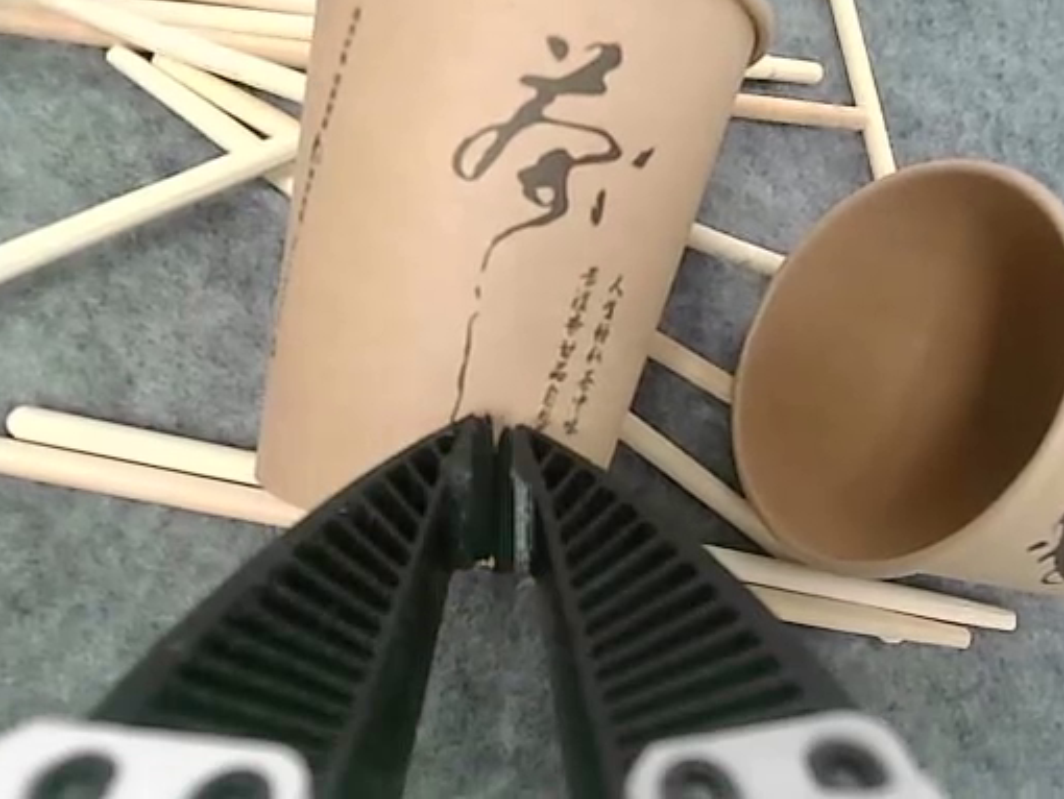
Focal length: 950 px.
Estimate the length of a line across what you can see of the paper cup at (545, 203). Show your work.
Actual size ≈ 6.0 cm
Edges: (295, 177), (691, 219)
Size in the image = √((691 − 295)² + (219 − 177)²) = 398 px
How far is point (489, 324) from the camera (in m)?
0.132
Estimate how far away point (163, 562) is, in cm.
15.5
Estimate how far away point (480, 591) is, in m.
0.169
